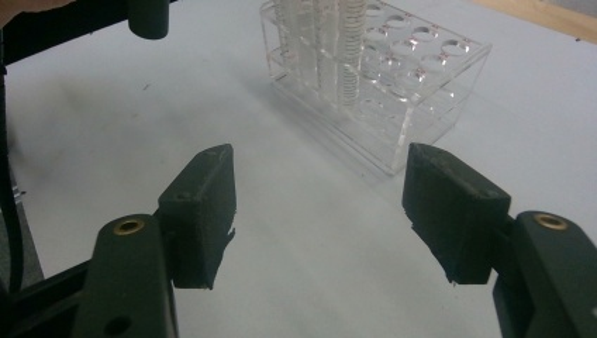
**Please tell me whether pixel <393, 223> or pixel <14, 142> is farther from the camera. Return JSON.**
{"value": "pixel <14, 142>"}

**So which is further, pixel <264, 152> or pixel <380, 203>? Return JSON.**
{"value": "pixel <264, 152>"}

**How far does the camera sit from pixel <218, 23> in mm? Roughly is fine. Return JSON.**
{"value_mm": 376}

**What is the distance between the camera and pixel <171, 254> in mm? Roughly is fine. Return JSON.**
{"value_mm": 73}

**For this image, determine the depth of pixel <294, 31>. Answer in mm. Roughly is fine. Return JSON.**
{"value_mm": 231}

